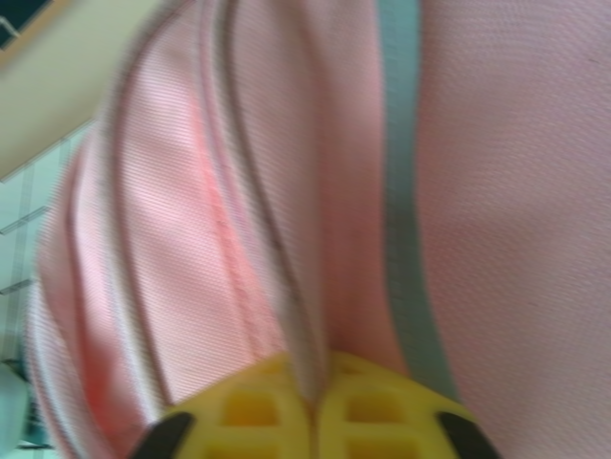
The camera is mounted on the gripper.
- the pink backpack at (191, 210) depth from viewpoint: 0.10 metres
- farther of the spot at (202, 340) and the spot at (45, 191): The spot at (45, 191)
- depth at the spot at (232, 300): 0.09 metres
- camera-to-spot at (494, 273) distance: 0.09 metres
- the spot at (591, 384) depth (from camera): 0.09 metres
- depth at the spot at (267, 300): 0.08 metres
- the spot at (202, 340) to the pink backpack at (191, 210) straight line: 0.03 metres
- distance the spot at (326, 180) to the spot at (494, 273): 0.05 metres
